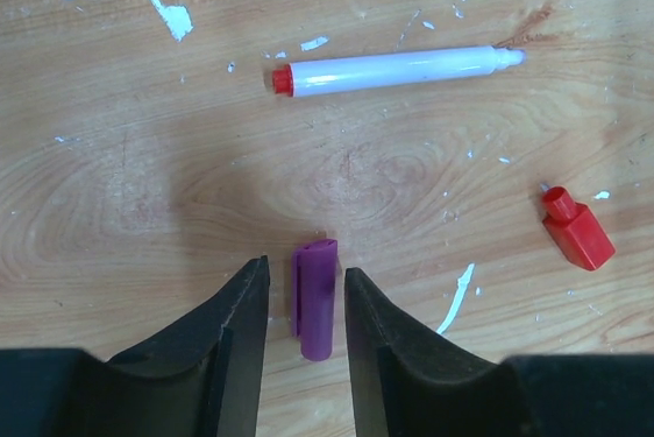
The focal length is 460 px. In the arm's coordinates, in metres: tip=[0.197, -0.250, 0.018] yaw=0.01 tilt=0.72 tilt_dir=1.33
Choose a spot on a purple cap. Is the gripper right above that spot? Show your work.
Purple cap: at (314, 260)
Spot straight below the gripper: (305, 274)
Gap right in the picture ≈ 0.003 m
Gap up in the picture ≈ 0.005 m
Picture right, in the arm's axes = (cos(yaw), sin(yaw)) = (cos(0.01), sin(0.01)) = (1.000, 0.010)
Picture up, in the arm's axes = (-sin(yaw), cos(yaw)) = (-0.010, 1.000)
Move = gap right * picture right + gap up * picture up = 0.003 * (1.000, 0.010) + 0.005 * (-0.010, 1.000) = (0.003, 0.005) m
Goal = tip + move = (0.197, -0.250) + (0.003, 0.005) = (0.200, -0.245) m
Distance to move = sqrt(0.003^2 + 0.005^2) = 0.006 m
Lined up (within 0.02 m)? 0.006 < 0.02, so yes
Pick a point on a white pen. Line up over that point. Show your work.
White pen: at (365, 72)
Spot straight below the gripper: (305, 274)
Gap right in the picture ≈ 0.018 m
Gap up in the picture ≈ 0.064 m
Picture right, in the arm's axes = (cos(yaw), sin(yaw)) = (cos(0.01), sin(0.01)) = (1.000, 0.010)
Picture up, in the arm's axes = (-sin(yaw), cos(yaw)) = (-0.010, 1.000)
Move = gap right * picture right + gap up * picture up = 0.018 * (1.000, 0.010) + 0.064 * (-0.010, 1.000) = (0.017, 0.064) m
Goal = tip + move = (0.197, -0.250) + (0.017, 0.064) = (0.214, -0.186) m
Distance to move = sqrt(0.017^2 + 0.064^2) = 0.066 m
Already lined up (within 0.02 m)? 0.066 >= 0.02, so no
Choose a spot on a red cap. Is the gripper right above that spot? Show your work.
Red cap: at (570, 221)
Spot straight below the gripper: (305, 274)
Gap right in the picture ≈ 0.096 m
Gap up in the picture ≈ 0.016 m
Picture right, in the arm's axes = (cos(yaw), sin(yaw)) = (cos(0.01), sin(0.01)) = (1.000, 0.010)
Picture up, in the arm's axes = (-sin(yaw), cos(yaw)) = (-0.010, 1.000)
Move = gap right * picture right + gap up * picture up = 0.096 * (1.000, 0.010) + 0.016 * (-0.010, 1.000) = (0.096, 0.017) m
Goal = tip + move = (0.197, -0.250) + (0.096, 0.017) = (0.293, -0.233) m
Distance to move = sqrt(0.096^2 + 0.017^2) = 0.097 m
Lined up (within 0.02 m)? 0.097 >= 0.02, so no
